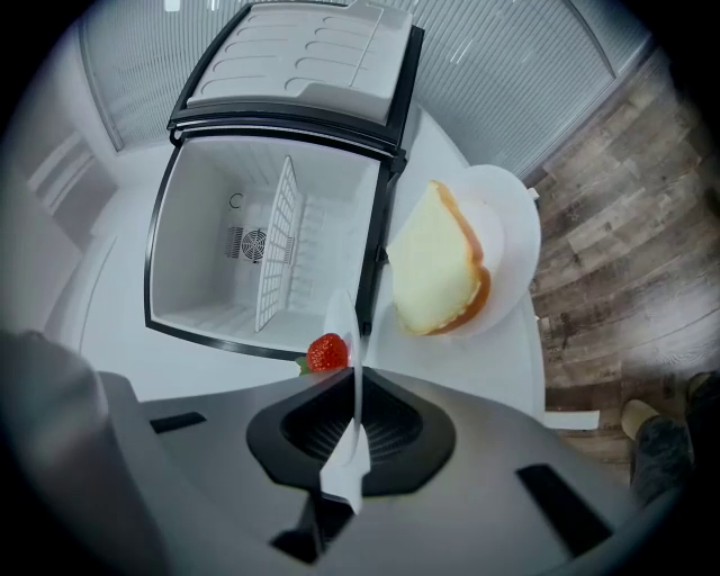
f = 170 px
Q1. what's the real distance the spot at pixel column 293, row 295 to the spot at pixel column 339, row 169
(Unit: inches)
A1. 14 in or so.

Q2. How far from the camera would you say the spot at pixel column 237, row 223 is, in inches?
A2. Estimated at 16 in.

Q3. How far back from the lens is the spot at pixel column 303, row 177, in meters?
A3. Estimated at 0.36 m.

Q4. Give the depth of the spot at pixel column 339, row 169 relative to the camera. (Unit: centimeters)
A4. It's 32 cm away.

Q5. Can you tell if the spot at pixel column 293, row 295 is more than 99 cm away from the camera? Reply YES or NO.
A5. NO

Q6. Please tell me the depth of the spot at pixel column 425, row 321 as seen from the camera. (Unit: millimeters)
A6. About 130 mm from the camera.

